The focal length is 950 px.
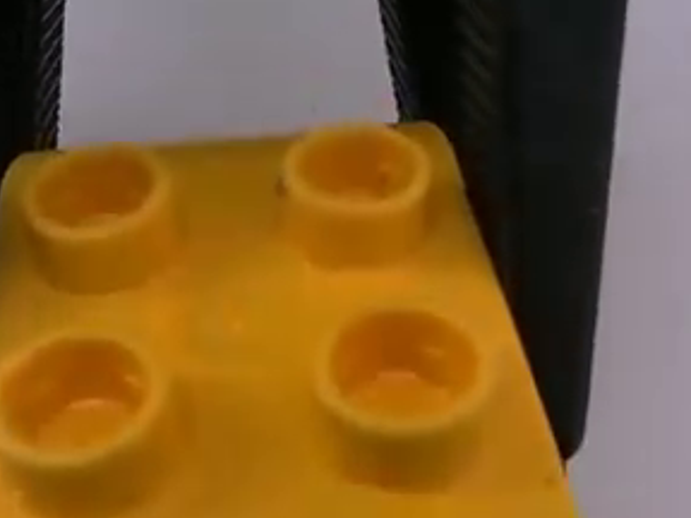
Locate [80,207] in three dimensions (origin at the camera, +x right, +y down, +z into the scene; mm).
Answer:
(-20, -4, 71)

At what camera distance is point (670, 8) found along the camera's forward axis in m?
0.202

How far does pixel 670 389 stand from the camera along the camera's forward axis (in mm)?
130

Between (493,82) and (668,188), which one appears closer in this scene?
(493,82)

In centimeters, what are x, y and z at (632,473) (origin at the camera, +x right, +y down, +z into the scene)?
(3.7, 2.8, 12.1)

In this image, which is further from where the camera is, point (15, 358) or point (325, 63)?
point (325, 63)

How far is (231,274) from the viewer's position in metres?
0.066

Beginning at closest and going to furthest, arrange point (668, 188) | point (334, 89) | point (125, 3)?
point (668, 188), point (334, 89), point (125, 3)

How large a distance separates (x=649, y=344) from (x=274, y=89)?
8.5 centimetres

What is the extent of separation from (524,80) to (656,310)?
0.281 feet

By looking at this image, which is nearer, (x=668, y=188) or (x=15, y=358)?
(x=15, y=358)

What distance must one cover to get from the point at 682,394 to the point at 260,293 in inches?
3.35

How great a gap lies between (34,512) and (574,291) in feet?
0.138

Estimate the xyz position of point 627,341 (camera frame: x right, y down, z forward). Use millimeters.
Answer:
(40, 12, 137)

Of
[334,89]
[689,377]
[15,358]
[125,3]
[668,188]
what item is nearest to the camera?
[15,358]

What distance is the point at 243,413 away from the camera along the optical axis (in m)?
0.057

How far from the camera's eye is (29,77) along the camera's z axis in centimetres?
10.2

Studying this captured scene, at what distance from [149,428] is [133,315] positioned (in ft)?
0.041

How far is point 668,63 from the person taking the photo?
18.8 centimetres

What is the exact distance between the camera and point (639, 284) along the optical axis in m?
0.145

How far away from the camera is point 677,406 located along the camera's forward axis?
128 mm

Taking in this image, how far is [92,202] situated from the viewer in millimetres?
71
